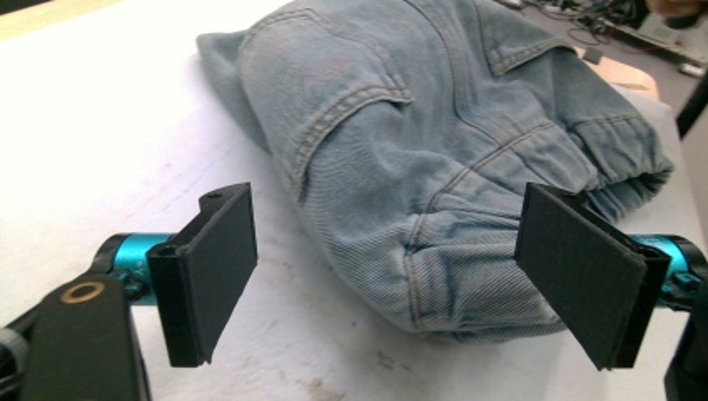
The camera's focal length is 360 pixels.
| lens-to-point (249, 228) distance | 99 millimetres |
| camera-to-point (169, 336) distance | 73 millimetres |
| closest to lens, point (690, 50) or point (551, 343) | point (551, 343) |
